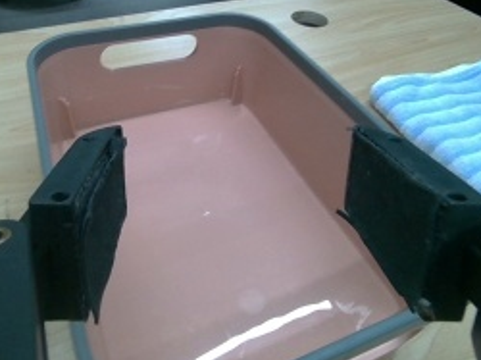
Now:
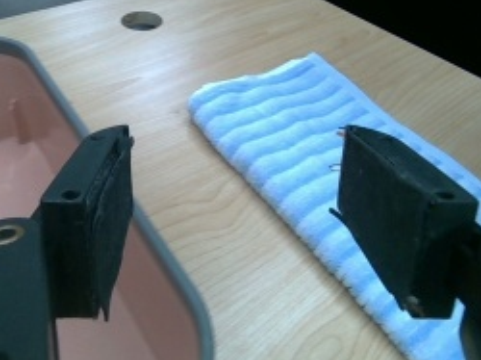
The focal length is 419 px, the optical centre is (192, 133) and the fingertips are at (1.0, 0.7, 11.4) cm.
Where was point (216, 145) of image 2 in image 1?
[400, 127]
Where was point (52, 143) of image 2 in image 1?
[264, 107]
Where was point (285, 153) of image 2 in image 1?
[468, 140]
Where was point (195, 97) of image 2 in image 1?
[378, 85]
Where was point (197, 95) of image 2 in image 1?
[380, 83]
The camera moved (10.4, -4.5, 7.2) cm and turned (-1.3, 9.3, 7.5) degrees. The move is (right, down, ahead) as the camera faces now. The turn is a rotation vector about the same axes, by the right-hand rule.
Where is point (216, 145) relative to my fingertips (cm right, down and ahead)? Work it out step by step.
In image 1: (400, 127)
Lens distortion: small
Without the rotation = (400, 127) rotated by (1.3, -9.3, -7.5) degrees = (318, 97)
Disparity in x = 318 - 216 = 102 px
Pixels from centre = 318 - 192 = 126 px
Depth = (focal length · move right - pixels from centre · move ahead) / disparity = (419 · 10.4 - 126 · 7.2) / 102 = (4357.6 - 907.2) / 102 = 3450.4 / 102 = 33.8 cm
Right of the camera = (x - centre x) · depth / focal length = (216 - 192) · 33.8 / 419 = 1.9 cm
Down from the camera = (y - centre y) · depth / focal length = (145 - 133) · 33.8 / 419 = 1.0 cm
Offset = (right, down, depth) - fingertips = (1.9, 1.0, 33.8) - (1.0, 0.7, 11.4) = (0.9, 0.3, 22.4) cm
Is that point where the fingertips would close? no
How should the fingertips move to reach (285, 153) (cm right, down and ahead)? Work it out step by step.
In image 1: (468, 140)
Lens distortion: small
Without the rotation = (468, 140) rotated by (1.3, -9.3, -7.5) degrees = (378, 101)
Disparity in x = 378 - 285 = 93 px
Pixels from centre = 378 - 192 = 186 px
Depth = (focal length · move right - pixels from centre · move ahead) / disparity = (419 · 10.4 - 186 · 7.2) / 93 = (4357.6 - 1339.2) / 93 = 3018.4 / 93 = 32.5 cm
Right of the camera = (x - centre x) · depth / focal length = (285 - 192) · 32.5 / 419 = 7.2 cm
Down from the camera = (y - centre y) · depth / focal length = (153 - 133) · 32.5 / 419 = 1.6 cm
Offset = (right, down, depth) - fingertips = (7.2, 1.6, 32.5) - (1.0, 0.7, 11.4) = (6.2, 0.9, 21.1) cm
Is that point where the fingertips would close? no
